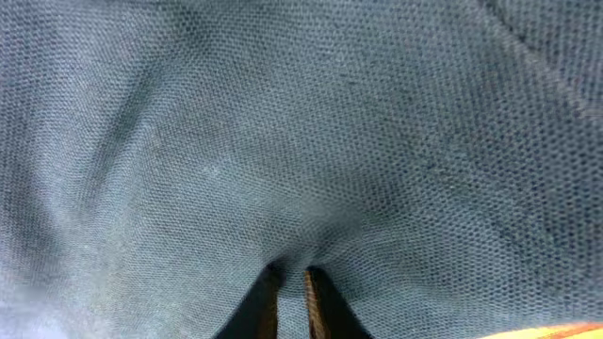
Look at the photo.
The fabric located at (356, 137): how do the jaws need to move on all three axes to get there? 1.4cm to the right / 4.8cm up / 0.4cm back
